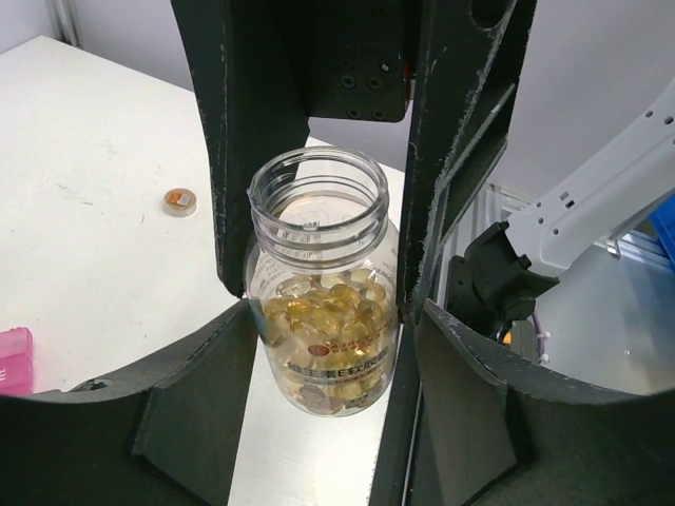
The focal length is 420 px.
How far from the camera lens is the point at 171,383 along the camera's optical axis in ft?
0.25

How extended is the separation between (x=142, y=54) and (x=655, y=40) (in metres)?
0.78

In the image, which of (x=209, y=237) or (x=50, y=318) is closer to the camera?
(x=50, y=318)

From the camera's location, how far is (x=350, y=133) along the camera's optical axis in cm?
71.9

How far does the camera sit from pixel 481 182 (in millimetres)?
134

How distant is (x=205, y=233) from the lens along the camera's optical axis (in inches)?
20.26

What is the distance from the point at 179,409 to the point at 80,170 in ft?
1.84

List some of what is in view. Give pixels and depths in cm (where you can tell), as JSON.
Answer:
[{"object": "small round disc", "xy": [181, 201], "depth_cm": 52.3}, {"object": "uncapped clear bottle", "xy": [317, 190]}]

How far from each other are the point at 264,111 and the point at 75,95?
0.64 metres

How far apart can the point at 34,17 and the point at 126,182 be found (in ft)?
1.28

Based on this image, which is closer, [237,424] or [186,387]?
[186,387]

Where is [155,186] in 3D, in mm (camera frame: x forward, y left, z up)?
(542, 243, 97)

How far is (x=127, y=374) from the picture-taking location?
0.267 feet

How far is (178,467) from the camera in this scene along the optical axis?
79 millimetres

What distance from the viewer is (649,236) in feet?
2.48

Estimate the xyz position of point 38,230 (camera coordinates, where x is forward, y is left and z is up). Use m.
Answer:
(0.461, 0.339, 0.033)

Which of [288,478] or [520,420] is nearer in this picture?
[520,420]

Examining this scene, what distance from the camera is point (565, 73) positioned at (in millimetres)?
579
